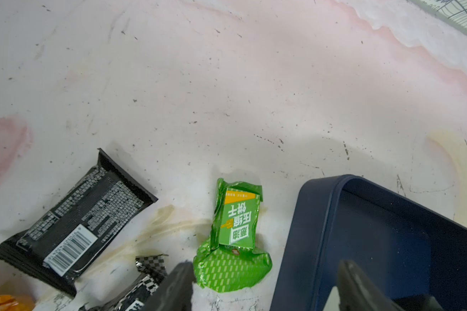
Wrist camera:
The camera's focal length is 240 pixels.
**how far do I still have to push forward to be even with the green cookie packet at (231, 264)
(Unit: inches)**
Approximately 2.3 inches.

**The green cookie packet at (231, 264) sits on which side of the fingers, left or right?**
Left.

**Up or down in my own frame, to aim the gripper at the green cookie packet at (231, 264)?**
Down.

